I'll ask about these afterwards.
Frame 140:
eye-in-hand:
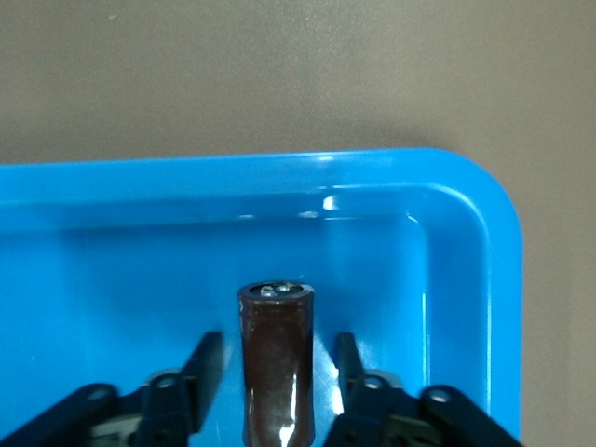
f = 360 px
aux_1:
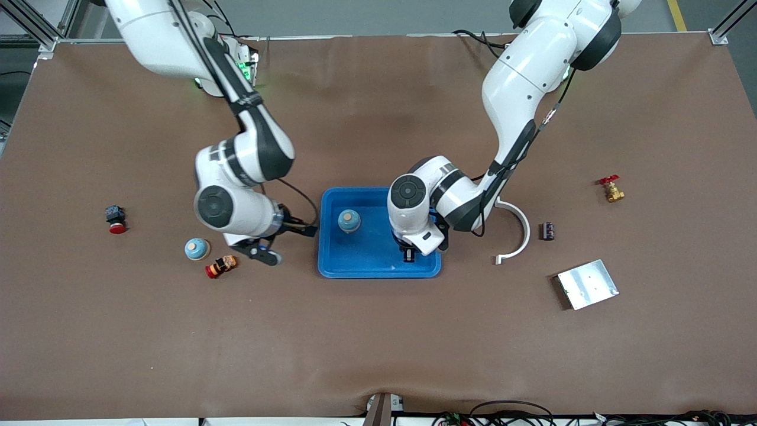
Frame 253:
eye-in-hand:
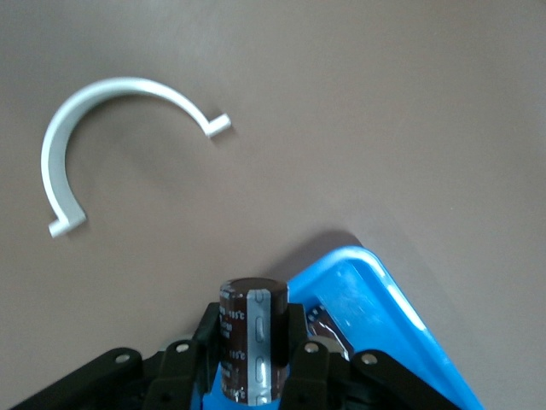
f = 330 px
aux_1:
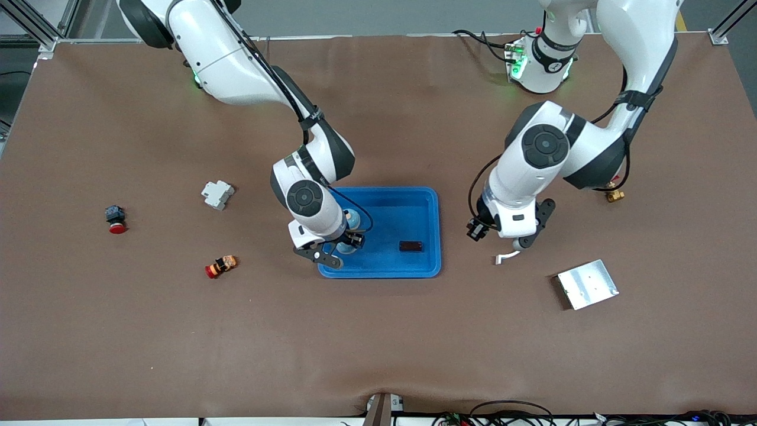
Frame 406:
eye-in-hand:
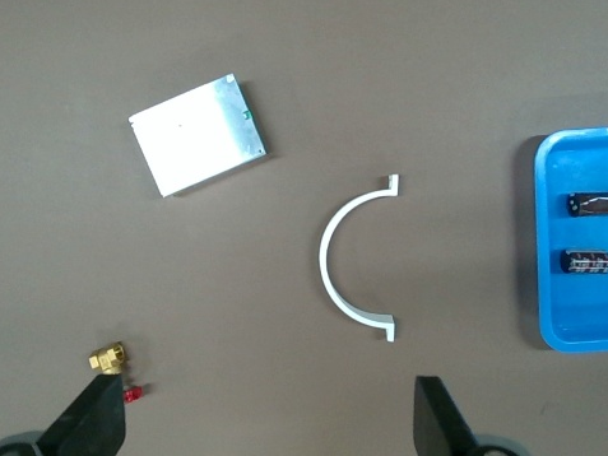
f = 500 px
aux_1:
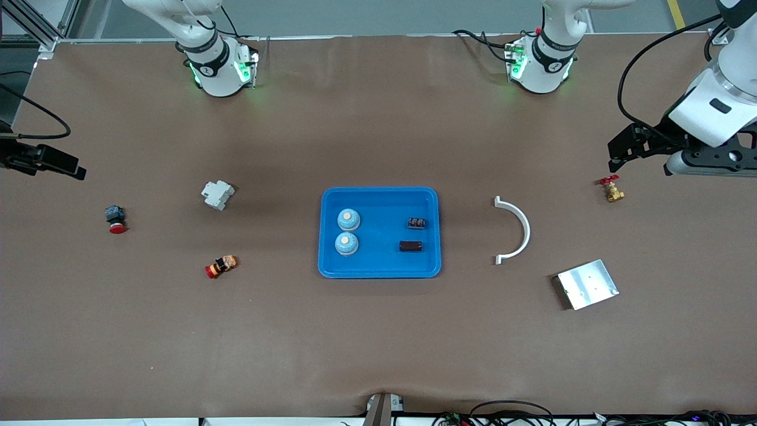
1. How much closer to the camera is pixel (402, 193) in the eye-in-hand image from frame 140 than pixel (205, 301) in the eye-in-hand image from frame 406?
48.8 cm
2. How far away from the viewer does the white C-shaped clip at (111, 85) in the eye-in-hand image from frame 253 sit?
28.8 cm
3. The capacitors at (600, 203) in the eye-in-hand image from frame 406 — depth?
57.0 cm
